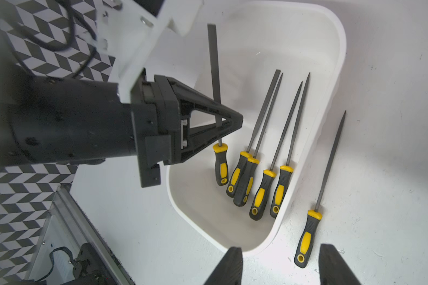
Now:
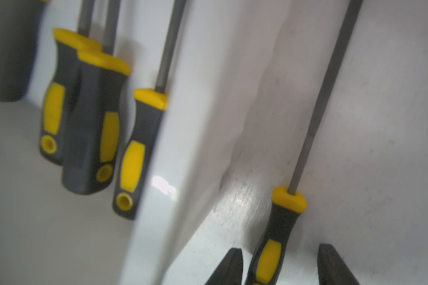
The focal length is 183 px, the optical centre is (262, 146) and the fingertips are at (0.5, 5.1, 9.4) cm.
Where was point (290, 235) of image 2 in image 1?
[315, 230]
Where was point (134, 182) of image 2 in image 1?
[259, 203]
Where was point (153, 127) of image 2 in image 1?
[268, 183]
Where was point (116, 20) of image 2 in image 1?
[258, 147]
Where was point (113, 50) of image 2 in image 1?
[256, 157]
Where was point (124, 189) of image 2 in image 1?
[255, 206]
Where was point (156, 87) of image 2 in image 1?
[270, 169]
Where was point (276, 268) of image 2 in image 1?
[309, 246]
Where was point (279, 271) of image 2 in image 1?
[310, 247]
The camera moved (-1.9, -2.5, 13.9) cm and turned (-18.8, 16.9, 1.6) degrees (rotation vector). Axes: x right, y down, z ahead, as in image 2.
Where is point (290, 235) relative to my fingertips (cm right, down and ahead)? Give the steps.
Same point in image 1: (315, 230)
Lens distortion: small, but non-square pixels can throw off triangulation
Depth ≈ 9.9 cm
Right of the camera ≈ 1.4 cm
Down from the camera ≈ 4.5 cm
Offset = (right, down, depth) - fingertips = (1.4, 4.5, 9.9) - (0.5, 5.1, 9.4) = (0.9, -0.6, 0.5) cm
Is that point where the fingertips would close? maybe
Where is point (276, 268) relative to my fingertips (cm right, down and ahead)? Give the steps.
Same point in image 1: (309, 246)
Lens distortion: small
Corrected for the turn = (309, 246) rotated by (18.8, -16.9, -1.6) degrees = (253, 175)
Disparity in y = 175 - 268 = -93 px
Pixels from centre = 175 - 146 = 29 px
Depth = (focal length · move down - pixels from centre · move ahead) / disparity = (183 · (-2.5) - 29 · 13.9) / (-93) = (-457.5 - 403.1) / (-93) = -860.6 / (-93) = 9.3 cm
Right of the camera ≈ 0.7 cm
Down from the camera ≈ 5.8 cm
Offset = (right, down, depth) - fingertips = (0.7, 5.8, 9.3) - (0.5, 5.1, 9.4) = (0.2, 0.7, -0.1) cm
Is that point where the fingertips would close? yes
